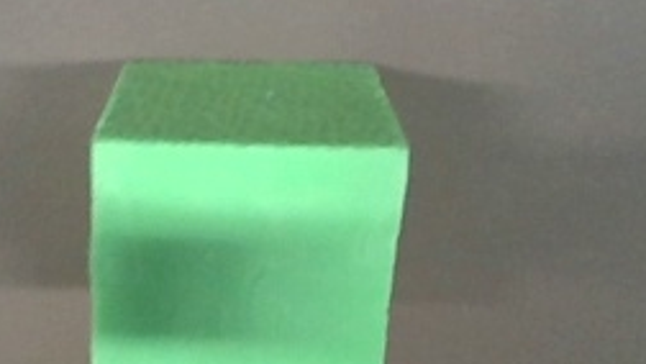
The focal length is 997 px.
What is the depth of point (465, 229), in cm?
25.6
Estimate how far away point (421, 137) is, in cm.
25.0
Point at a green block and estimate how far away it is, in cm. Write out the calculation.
Position in the image: (244, 236)
Edges: (91, 235), (398, 239)
Size in pixels = √((398 - 91)² + (239 - 235)²) = 307 px
Physical size ≈ 6.0 cm
Distance from the camera = focal length · physical size / size in pixels = 997 · 6.0 / 307 = 19.5 cm
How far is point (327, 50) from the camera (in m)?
0.245
